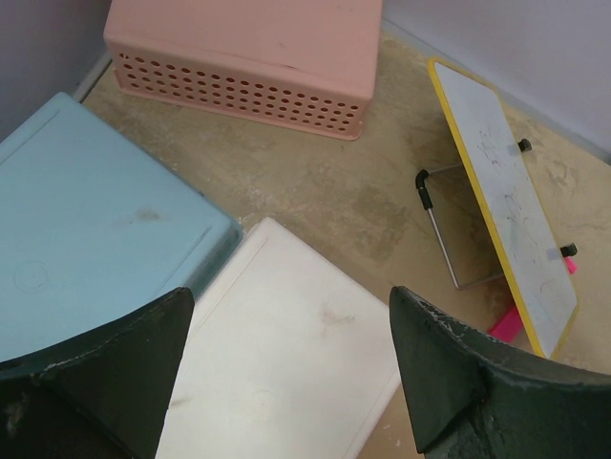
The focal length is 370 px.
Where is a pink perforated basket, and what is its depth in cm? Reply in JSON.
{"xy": [283, 62], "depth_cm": 37.2}
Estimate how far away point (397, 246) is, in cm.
45.1
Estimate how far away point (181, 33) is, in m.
0.356
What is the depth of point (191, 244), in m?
0.320
